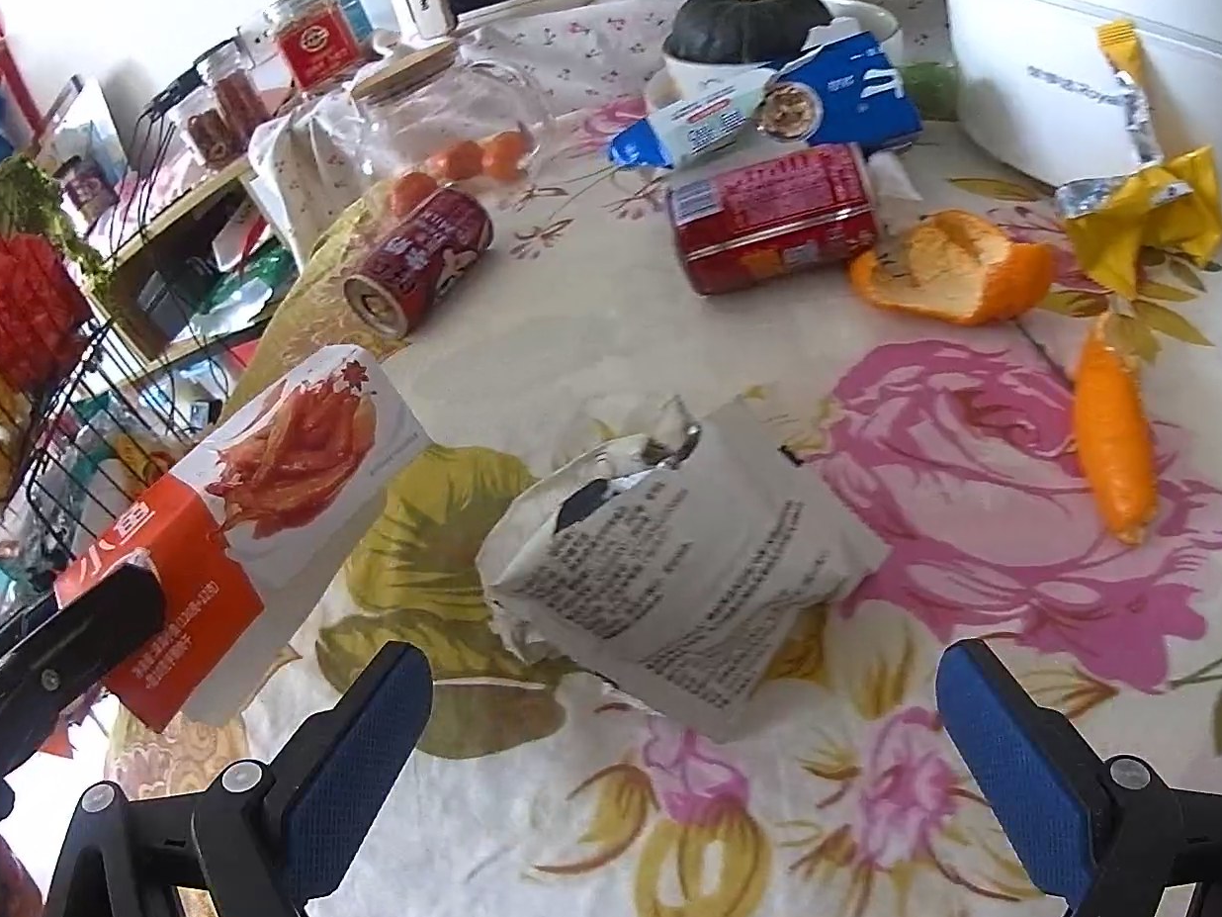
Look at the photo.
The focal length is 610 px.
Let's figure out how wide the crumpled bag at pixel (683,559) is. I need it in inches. about 3.1 inches
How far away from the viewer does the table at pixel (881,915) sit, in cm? about 11.7 centimeters
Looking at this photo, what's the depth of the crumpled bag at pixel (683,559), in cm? about 13.9 centimeters
